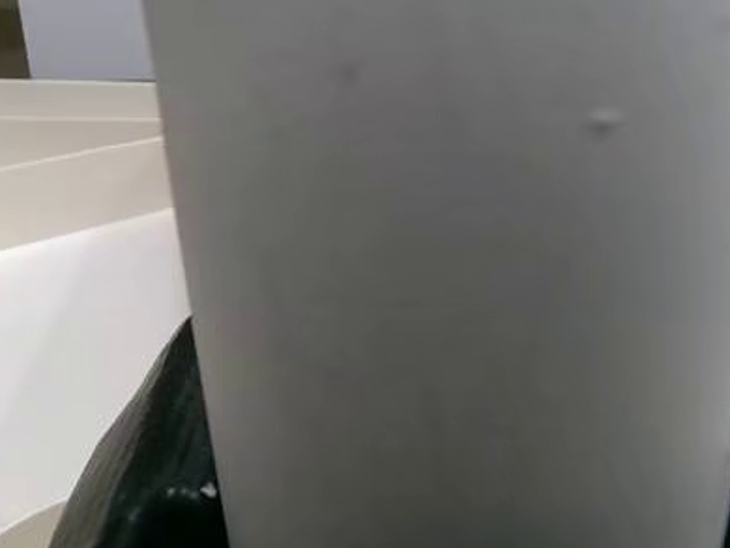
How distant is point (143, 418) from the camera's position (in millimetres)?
64

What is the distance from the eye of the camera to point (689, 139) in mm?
53

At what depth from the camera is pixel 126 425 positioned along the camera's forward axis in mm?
65

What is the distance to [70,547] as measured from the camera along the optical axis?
5.8 cm

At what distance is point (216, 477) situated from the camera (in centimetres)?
6.0

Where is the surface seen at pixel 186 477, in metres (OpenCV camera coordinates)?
(-0.014, 0.016, 0.059)

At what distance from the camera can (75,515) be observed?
60 millimetres

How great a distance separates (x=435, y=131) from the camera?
5.1 cm

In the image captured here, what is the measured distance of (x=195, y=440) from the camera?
0.201 ft

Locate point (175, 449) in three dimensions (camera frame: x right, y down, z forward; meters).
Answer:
(-0.015, 0.014, 0.061)

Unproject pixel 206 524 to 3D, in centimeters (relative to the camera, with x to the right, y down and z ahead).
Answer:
(-1.2, 1.9, 5.9)

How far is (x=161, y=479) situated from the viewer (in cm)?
5.9
